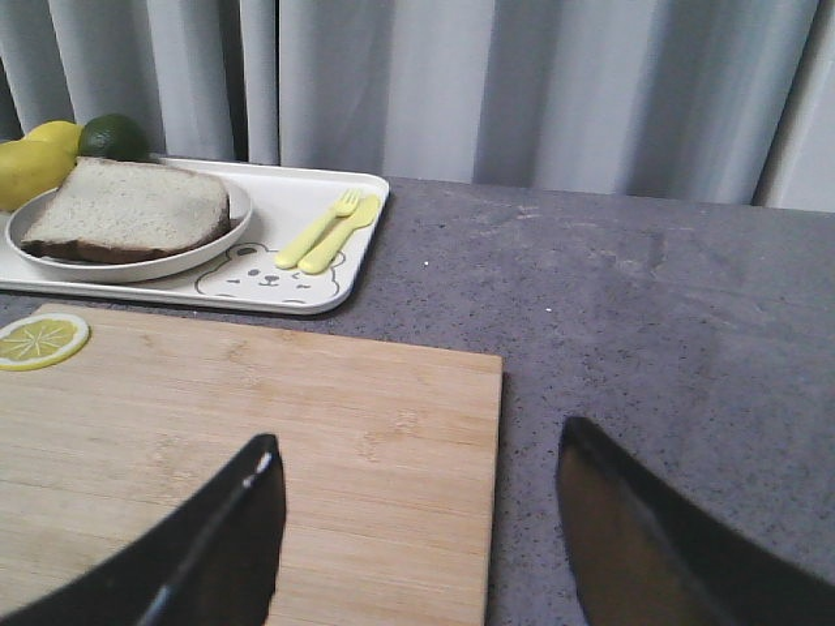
**20 cm of clearance, enough for the top bread slice at (x=118, y=211)? Return a boolean.**
true

**Distance of the cutting board at (x=114, y=431) from the lens? (Unit: centimeters) Digits only.**
35.7

**How far is the lemon at (x=35, y=342) from me, looking through this camera? (Unit: centimeters) Digits only.**
41.5

